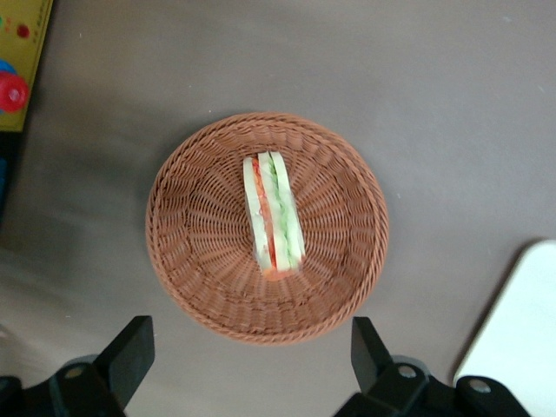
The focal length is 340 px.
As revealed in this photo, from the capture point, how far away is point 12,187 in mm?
461

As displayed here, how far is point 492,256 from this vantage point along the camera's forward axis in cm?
45.5

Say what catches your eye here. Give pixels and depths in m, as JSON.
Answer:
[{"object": "basket", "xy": [174, 260], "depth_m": 0.439}, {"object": "sandwich", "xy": [274, 215], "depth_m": 0.370}]

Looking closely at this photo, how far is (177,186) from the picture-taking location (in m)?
0.415

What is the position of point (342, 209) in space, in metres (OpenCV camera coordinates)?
(0.080, -0.004, 0.435)

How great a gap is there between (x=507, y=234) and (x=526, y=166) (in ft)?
0.297

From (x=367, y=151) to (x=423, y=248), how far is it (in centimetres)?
15.4

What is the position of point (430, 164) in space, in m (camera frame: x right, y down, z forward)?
(0.192, -0.062, 0.430)

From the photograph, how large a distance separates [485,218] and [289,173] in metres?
0.266

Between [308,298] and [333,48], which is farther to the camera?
[308,298]

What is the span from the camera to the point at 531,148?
1.375 ft

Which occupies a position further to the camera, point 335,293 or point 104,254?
point 104,254

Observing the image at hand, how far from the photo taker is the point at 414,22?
39.2cm

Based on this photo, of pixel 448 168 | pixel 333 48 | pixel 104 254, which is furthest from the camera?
pixel 104 254

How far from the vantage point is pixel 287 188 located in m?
0.381

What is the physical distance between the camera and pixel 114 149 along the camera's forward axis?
0.444m

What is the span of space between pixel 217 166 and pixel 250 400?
37.2 cm

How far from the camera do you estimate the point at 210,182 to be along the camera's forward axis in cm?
43.5
